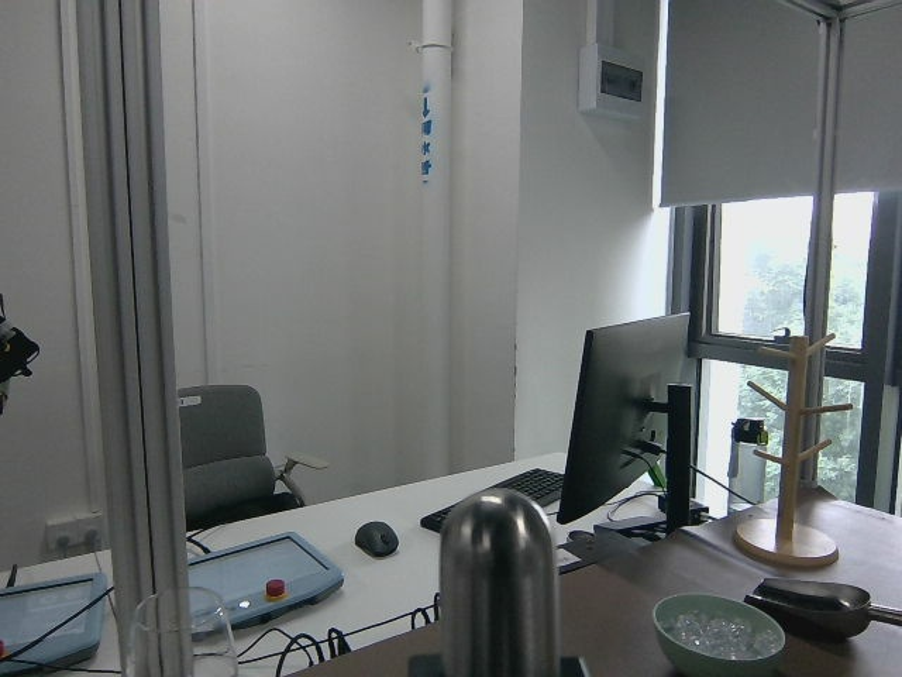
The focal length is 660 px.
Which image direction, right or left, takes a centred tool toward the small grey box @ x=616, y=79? right
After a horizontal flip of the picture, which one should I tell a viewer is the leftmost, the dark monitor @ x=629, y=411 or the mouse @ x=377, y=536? the dark monitor
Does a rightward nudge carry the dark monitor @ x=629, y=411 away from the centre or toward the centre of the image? away from the centre
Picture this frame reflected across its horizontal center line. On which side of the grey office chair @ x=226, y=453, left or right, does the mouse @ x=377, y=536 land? right
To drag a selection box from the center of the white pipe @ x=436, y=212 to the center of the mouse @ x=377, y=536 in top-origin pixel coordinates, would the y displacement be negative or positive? positive
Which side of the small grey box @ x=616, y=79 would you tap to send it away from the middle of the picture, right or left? left
